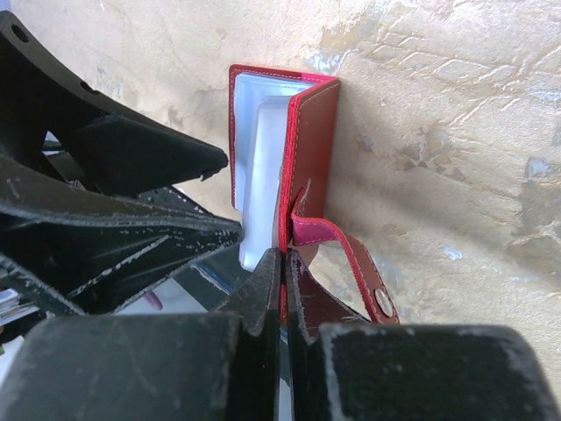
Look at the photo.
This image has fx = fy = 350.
side shift to align with the small red strap:
1 cm right
